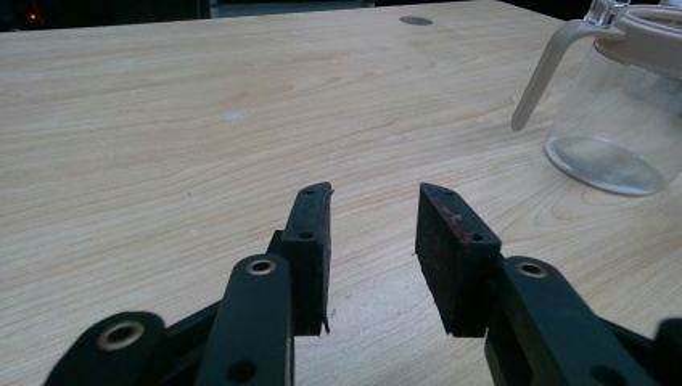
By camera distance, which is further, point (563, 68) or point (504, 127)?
point (563, 68)

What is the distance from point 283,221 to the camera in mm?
190

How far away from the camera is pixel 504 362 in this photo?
6.6cm

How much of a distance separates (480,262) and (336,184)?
147mm

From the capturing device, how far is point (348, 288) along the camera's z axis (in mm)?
160

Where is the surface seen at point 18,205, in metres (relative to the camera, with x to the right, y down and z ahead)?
(-0.175, 0.006, 0.188)

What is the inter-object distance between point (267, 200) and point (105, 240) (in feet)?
0.273

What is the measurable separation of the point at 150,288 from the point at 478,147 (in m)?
0.226

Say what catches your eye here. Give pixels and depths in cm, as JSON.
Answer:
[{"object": "jar", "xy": [620, 113], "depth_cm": 20.1}]

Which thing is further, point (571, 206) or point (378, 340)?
point (571, 206)

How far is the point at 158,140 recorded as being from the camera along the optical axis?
0.242m

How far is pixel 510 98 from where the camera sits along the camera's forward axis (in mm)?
324

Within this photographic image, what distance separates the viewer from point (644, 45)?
0.587ft

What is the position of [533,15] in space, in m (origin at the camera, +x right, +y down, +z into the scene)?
(0.321, -0.299, 0.580)

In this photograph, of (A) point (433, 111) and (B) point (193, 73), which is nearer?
(A) point (433, 111)

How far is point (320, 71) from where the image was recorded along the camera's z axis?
0.348 metres

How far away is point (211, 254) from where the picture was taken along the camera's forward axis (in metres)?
0.170

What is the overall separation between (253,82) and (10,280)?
8.93 inches
